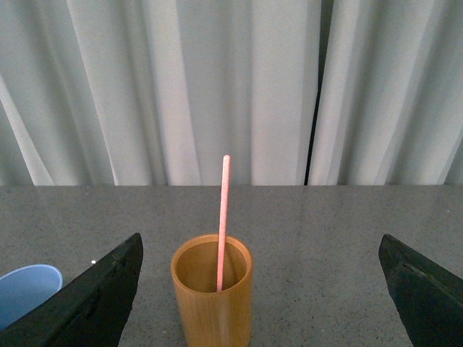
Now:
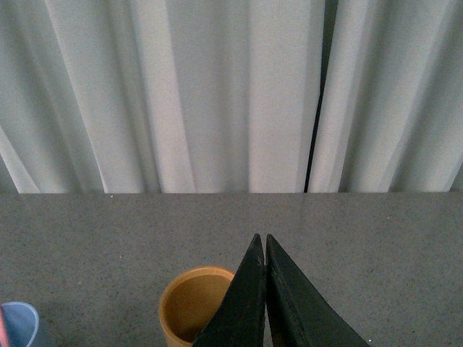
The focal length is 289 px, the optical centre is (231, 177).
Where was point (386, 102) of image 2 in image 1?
[380, 97]
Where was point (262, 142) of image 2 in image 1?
[264, 135]
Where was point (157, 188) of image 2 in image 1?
[164, 181]
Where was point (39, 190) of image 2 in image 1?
[54, 183]
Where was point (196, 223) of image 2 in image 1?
[201, 211]
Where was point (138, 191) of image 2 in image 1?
[146, 183]
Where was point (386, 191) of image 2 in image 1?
[383, 182]
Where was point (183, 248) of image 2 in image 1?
[189, 232]
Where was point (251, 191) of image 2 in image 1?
[254, 182]
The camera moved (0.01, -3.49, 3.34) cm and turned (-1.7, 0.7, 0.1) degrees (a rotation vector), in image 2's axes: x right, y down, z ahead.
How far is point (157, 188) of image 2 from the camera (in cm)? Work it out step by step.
In image 1: (164, 181)
Lens distortion: small
Corrected for the turn = (164, 181) rotated by (1.7, -0.7, -0.1) degrees = (160, 173)
Disparity in y = 173 − 188 = -15 px
Pixels from centre = 173 − 177 = -4 px
Depth = (focal length × move down − pixels from centre × move ahead) / disparity = (289 × (-3.49) − (-4) × 3.34) / (-15) = (-1008.61 − (-13.36)) / (-15) = -995.25 / (-15) = 66.3 cm
